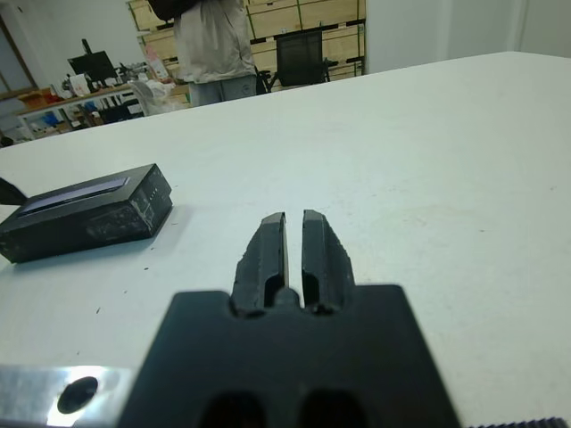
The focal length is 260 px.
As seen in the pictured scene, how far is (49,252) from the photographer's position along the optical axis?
0.610ft

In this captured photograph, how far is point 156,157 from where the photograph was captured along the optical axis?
14.32 inches

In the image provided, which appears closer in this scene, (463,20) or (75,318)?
(75,318)

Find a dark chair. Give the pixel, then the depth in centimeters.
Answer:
(300, 55), 228.2 centimeters

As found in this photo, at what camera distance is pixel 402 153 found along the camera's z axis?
0.253 metres

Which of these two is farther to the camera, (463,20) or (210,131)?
(463,20)

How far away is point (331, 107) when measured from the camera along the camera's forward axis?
0.452m

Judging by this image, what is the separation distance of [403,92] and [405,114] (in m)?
0.138

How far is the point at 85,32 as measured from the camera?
2838 millimetres

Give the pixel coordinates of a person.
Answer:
(214, 40)

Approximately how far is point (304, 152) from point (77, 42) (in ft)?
13.453

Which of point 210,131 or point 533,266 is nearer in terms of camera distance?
point 533,266

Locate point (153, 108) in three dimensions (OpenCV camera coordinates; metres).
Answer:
(-1.309, -1.123, 2.456)

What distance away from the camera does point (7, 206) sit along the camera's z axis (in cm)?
29.0

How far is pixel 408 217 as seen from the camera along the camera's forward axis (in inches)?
6.57

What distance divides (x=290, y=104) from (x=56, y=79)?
13.446ft

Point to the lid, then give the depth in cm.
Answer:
[85,206], 17.8 cm

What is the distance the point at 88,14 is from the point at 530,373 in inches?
167.86

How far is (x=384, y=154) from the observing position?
0.259 meters

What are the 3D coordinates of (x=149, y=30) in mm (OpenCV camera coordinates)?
(-1333, -1822, 2394)
